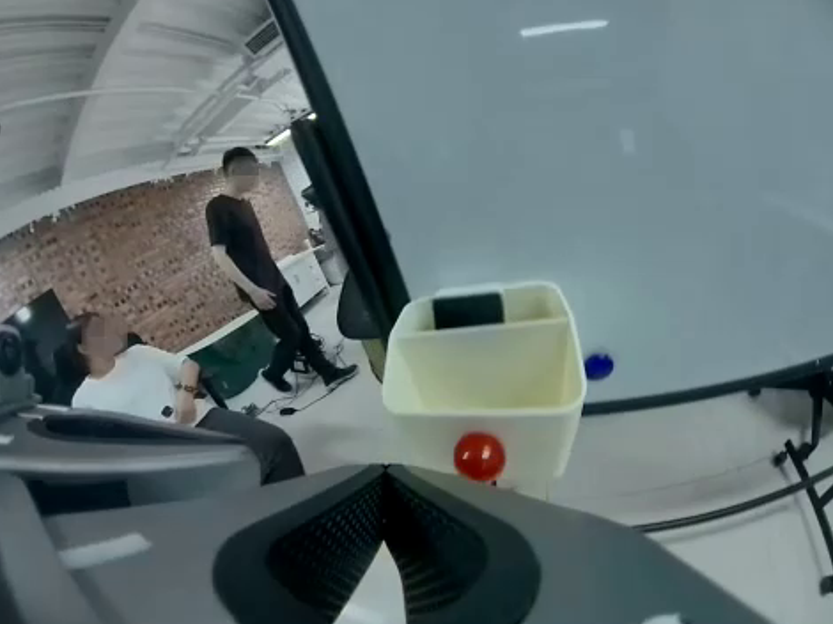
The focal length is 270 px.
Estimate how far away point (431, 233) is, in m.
0.181
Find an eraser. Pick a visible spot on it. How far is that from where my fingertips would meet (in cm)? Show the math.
Where the fingertips would meet: pixel (369, 462), depth: about 10.7 cm
Eraser: pixel (467, 309), depth: about 19.2 cm
Ahead = object depth - fingertip depth = 19.2 - 10.7 = 8.5 cm
Right of the fingertips: about 6.7 cm
Down from the fingertips: about -7.3 cm
Straight-line distance = sqrt(ahead^2 + right^2 + down^2) = sqrt(8.5^2 + 6.7^2 + (-7.3)^2) = 13.1 cm
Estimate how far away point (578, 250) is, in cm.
15.4
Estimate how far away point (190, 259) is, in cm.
260.6
